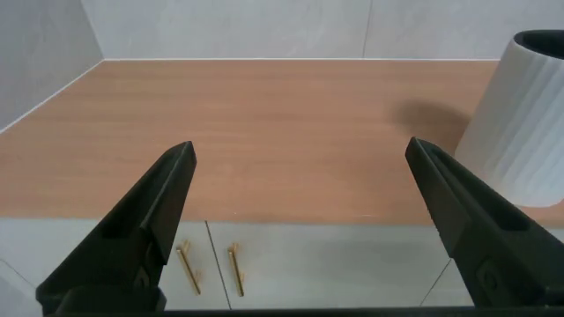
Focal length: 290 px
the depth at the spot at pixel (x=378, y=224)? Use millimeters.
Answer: About 371 millimeters
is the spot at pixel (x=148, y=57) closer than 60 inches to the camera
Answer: Yes
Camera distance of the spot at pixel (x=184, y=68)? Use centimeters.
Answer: About 76.1 centimeters
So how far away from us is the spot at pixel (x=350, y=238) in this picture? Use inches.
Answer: About 16.4 inches
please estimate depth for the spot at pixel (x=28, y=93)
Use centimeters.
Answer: About 58.9 centimeters
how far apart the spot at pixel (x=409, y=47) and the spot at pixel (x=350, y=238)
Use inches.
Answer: About 24.4 inches
